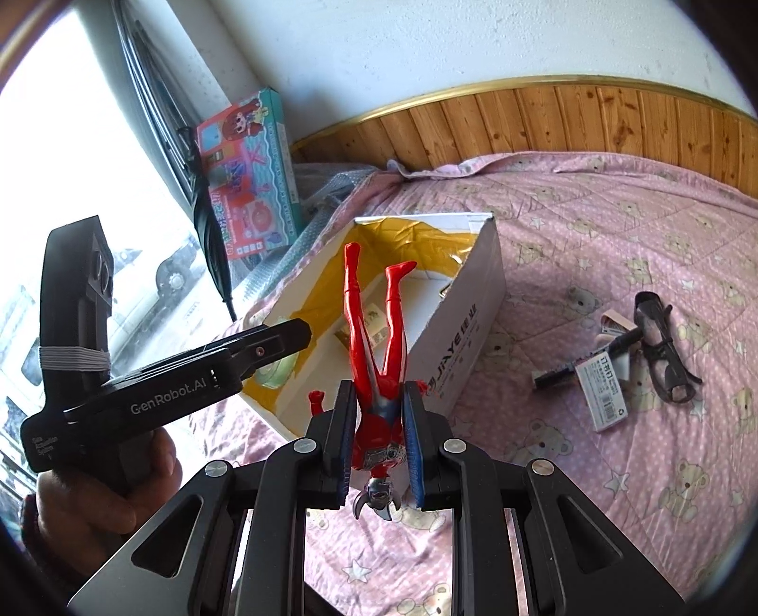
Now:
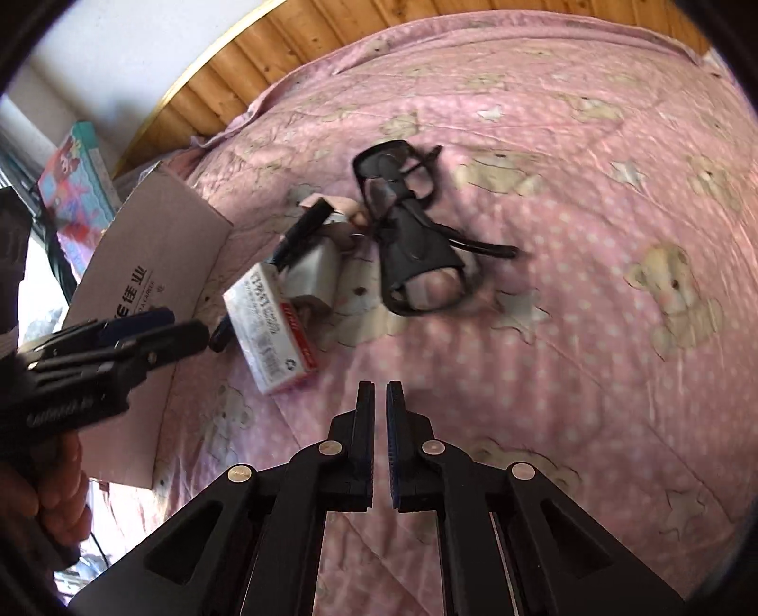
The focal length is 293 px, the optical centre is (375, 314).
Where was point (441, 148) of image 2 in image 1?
[671, 307]
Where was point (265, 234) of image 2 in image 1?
[556, 316]
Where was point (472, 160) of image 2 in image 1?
[687, 324]
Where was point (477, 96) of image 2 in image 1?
[682, 267]
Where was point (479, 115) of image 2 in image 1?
[682, 284]
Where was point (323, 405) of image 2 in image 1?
[625, 441]
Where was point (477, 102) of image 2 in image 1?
[682, 272]
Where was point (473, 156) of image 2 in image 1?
[687, 321]
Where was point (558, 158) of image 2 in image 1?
[716, 332]
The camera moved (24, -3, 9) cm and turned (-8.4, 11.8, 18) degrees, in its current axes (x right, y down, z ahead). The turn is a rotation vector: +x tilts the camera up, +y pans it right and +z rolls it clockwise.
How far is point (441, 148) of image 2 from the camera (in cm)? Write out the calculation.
Same point in image 1: (671, 307)
Lens distortion: too large to triangulate
Estimated depth: about 18.5 cm
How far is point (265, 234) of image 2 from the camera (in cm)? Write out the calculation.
Same point in image 1: (556, 316)
Lens distortion: too large to triangulate
Estimated depth: about 24.9 cm
